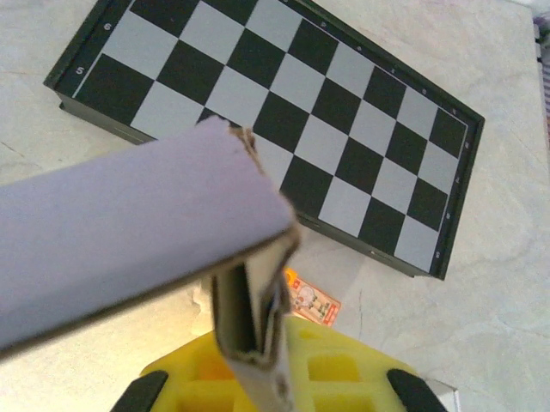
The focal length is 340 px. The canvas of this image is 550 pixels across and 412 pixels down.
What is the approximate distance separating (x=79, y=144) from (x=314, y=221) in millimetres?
197

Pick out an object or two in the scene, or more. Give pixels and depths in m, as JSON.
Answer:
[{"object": "small orange card", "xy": [311, 302], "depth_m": 0.294}]

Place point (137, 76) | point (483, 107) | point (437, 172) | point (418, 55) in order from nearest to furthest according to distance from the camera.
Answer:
point (137, 76) → point (437, 172) → point (418, 55) → point (483, 107)

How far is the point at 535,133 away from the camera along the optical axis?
1.437ft

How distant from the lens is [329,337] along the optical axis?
7.7 cm

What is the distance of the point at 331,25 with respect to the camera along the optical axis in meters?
0.30

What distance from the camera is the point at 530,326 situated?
1.292 ft

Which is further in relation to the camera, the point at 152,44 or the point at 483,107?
the point at 483,107

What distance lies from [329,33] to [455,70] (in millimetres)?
197

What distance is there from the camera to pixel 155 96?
0.25 meters

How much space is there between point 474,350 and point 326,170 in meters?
0.27

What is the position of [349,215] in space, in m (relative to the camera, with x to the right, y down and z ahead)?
(0.066, 0.007, 0.287)

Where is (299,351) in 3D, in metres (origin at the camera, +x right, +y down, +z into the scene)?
(0.006, 0.030, 0.071)

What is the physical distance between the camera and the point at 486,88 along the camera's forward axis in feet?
1.37

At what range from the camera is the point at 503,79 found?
0.43m

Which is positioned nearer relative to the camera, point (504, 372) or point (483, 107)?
point (504, 372)

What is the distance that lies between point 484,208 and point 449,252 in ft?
0.39

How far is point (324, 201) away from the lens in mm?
281
